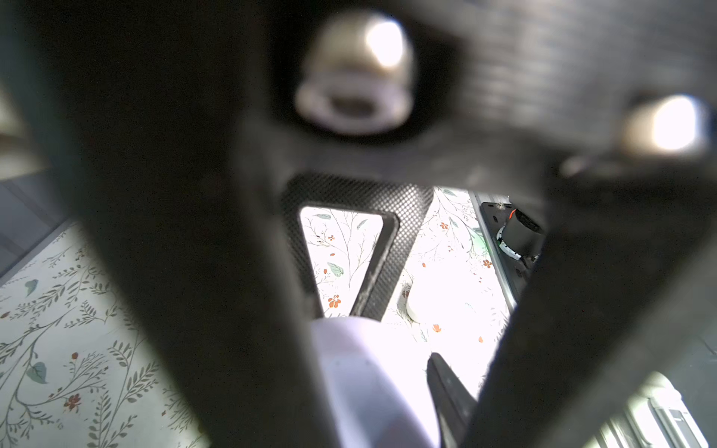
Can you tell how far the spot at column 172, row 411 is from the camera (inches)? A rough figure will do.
Approximately 10 inches.
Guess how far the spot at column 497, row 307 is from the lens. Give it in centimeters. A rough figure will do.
Approximately 36 centimeters.
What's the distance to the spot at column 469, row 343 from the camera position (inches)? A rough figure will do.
Approximately 13 inches.
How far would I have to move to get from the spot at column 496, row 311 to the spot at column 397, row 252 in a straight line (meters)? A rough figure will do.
Approximately 0.33 meters.
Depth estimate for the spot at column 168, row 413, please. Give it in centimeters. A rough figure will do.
Approximately 26 centimeters.
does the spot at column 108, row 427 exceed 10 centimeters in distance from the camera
Yes.
